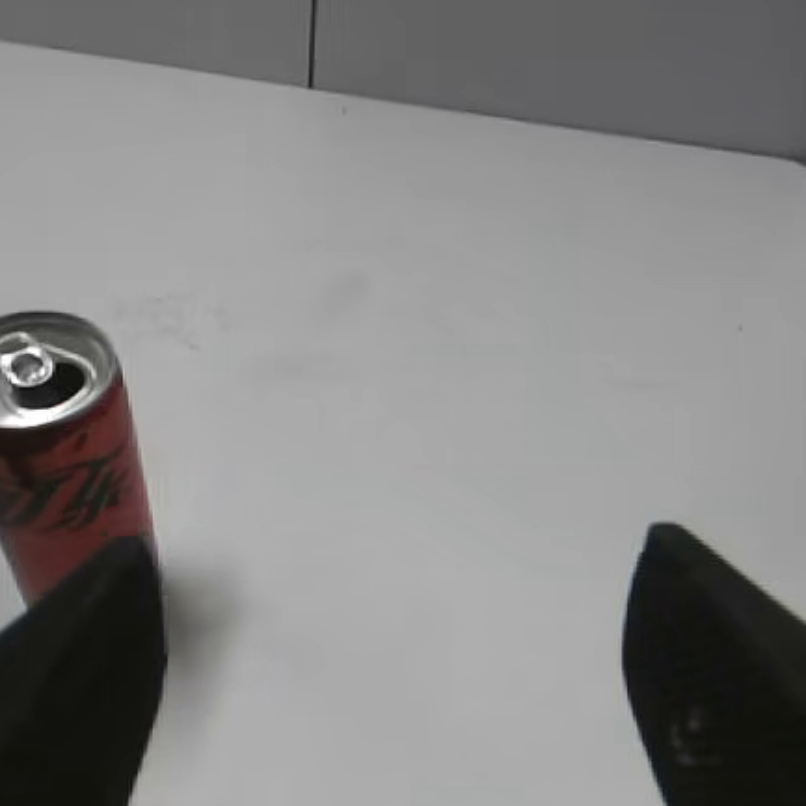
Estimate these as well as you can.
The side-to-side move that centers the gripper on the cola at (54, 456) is 4.0in to the left.
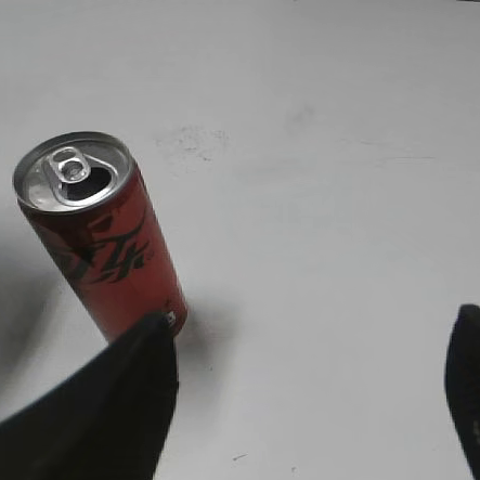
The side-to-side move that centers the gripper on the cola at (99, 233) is 3.7in to the left.
